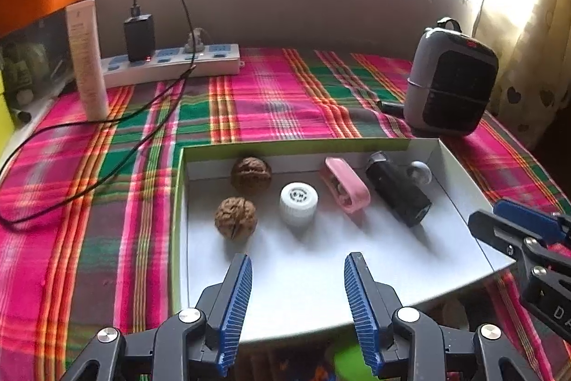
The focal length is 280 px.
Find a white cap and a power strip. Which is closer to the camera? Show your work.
White cap: at (299, 203), depth ~ 19.9 cm
Power strip: at (169, 64), depth ~ 34.5 cm
Comparison: 19.9 < 34.5
Answer: white cap
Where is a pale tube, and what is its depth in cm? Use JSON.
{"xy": [88, 59], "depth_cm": 22.4}
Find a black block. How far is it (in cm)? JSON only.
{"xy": [399, 188], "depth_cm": 21.5}
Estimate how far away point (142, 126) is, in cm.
27.5
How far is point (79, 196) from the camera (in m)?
0.20
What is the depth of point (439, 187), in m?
0.26
